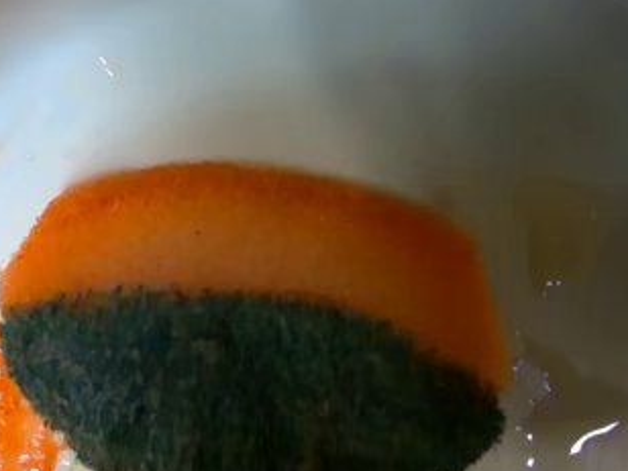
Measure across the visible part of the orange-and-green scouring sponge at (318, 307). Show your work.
True size ≈ 6.0 cm
Edge pixels: (47, 423), (471, 243)
Apparent size = √((471 − 47)² + (423 − 243)²) = 461 px
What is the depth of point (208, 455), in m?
0.07
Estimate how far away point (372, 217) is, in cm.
8.6
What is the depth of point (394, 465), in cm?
7.6
